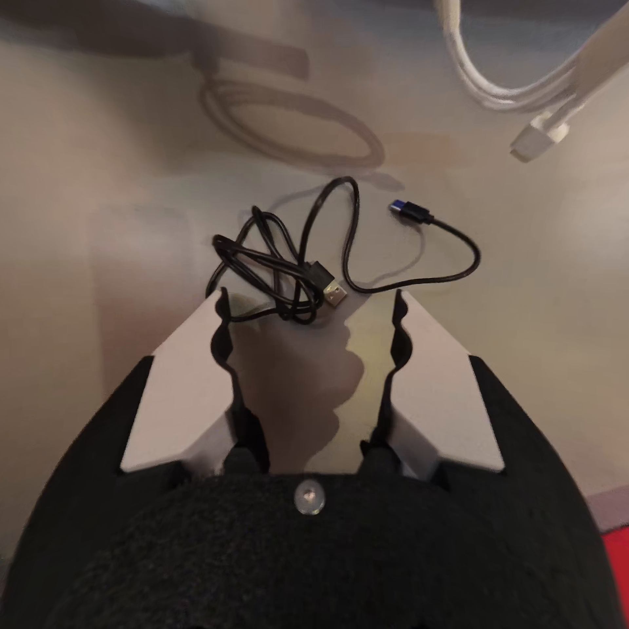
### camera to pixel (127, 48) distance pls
14 cm.

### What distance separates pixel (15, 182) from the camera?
14 cm.

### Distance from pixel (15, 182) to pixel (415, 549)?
23 cm.

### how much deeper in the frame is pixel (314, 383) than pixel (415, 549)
13 cm.

